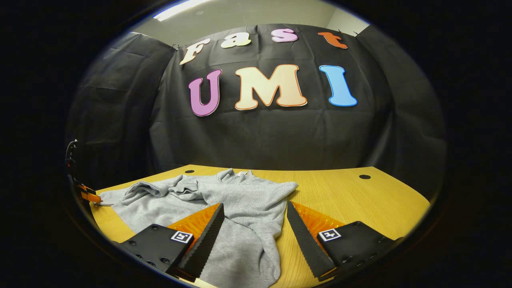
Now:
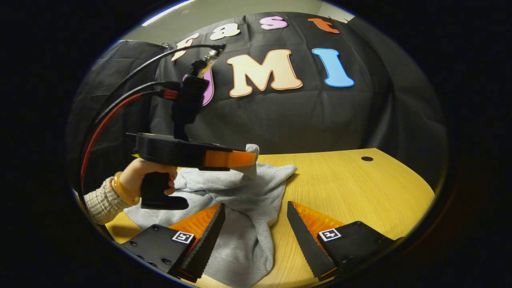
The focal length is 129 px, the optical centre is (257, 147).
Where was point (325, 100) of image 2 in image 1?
[327, 119]
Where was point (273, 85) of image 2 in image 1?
[278, 101]
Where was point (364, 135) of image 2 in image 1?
[362, 155]
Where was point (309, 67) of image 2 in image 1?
[315, 85]
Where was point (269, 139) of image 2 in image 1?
[270, 155]
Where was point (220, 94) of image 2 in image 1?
[225, 105]
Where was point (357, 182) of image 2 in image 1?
[355, 199]
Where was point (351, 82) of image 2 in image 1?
[354, 101]
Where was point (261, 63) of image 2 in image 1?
[268, 77]
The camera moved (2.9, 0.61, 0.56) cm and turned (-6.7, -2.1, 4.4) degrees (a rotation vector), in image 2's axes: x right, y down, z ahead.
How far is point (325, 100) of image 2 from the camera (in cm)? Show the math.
Match in image 1: (327, 119)
Lens distortion: too large to triangulate
Depth: about 51.6 cm
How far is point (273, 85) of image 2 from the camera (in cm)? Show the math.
Match in image 1: (278, 101)
Lens distortion: too large to triangulate
Depth: about 56.3 cm
